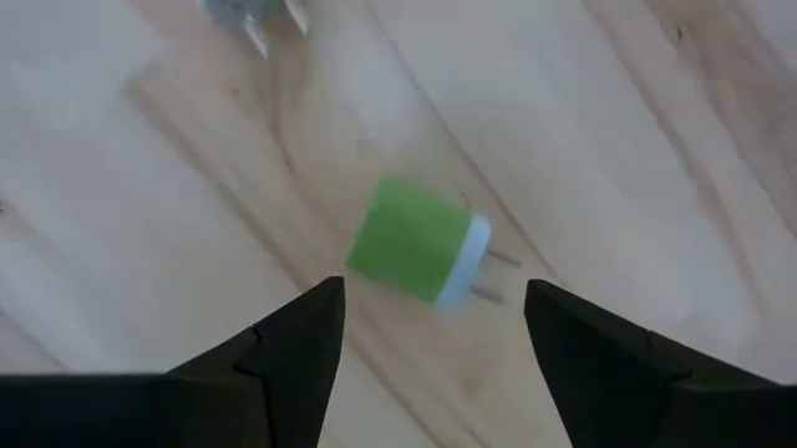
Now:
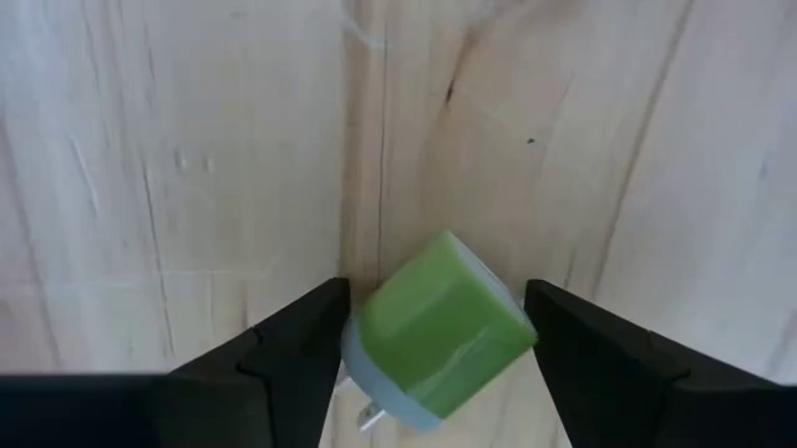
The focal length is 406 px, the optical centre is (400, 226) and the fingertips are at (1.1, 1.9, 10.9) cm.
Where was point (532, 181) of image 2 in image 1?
[381, 163]
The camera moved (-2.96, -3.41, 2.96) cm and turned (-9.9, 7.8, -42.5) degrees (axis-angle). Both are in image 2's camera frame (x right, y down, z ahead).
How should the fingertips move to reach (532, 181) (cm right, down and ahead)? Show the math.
Same point in image 1: (381, 163)
Lens distortion: small
Corrected for the turn = (381, 163) rotated by (9.9, -7.8, 42.5) degrees = (404, 78)
Parallax in x = 404 - 532 = -128 px
Pixels from centre = 404 - 400 = 4 px
Depth = (focal length × move right - pixels from centre × move ahead) / parallax = (406 × (-2.96) - 4 × 2.96) / (-128) = (-1201.76 - 11.84) / (-128) = -1213.6 / (-128) = 9.5 cm
Right of the camera = (x - centre x) × depth / focal length = (532 - 400) × 9.5 / 406 = 3.1 cm
Down from the camera = (y - centre y) × depth / focal length = (181 - 226) × 9.5 / 406 = -1.1 cm
From the fingertips = (right, down, depth) - fingertips = (3.1, -1.1, 9.5) - (1.1, 1.9, 10.9) = (2.0, -3.0, -1.4) cm
Between the fingers? no
